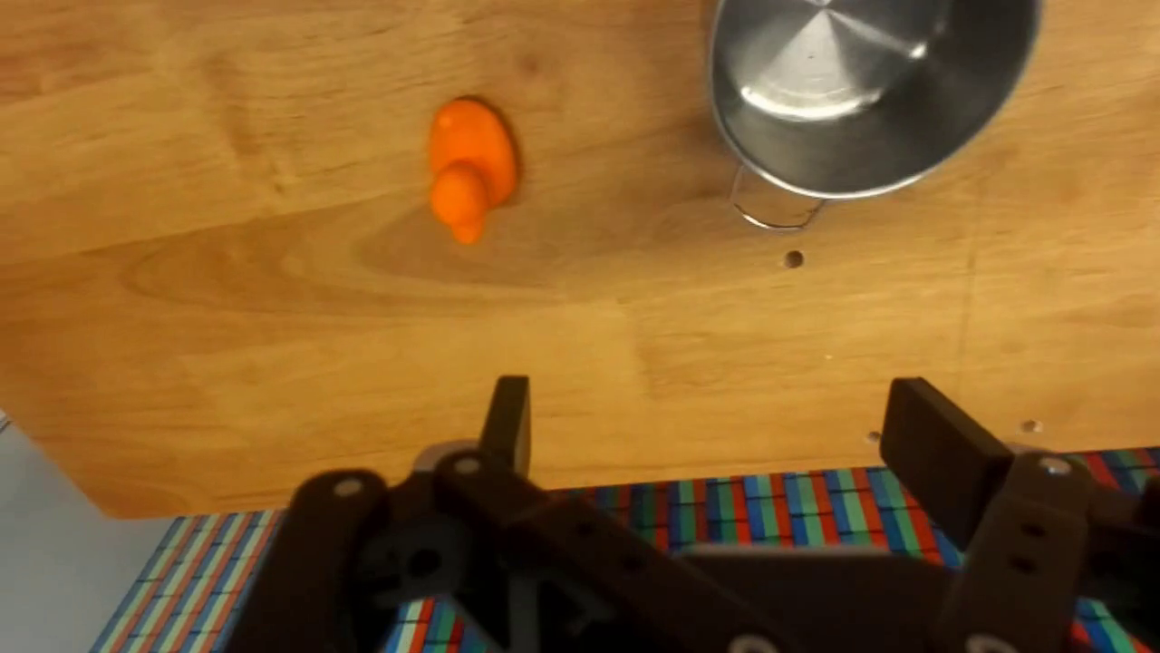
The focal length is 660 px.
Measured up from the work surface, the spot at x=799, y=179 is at 6 cm.
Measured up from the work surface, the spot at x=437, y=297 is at 0 cm.
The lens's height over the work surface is 28 cm.
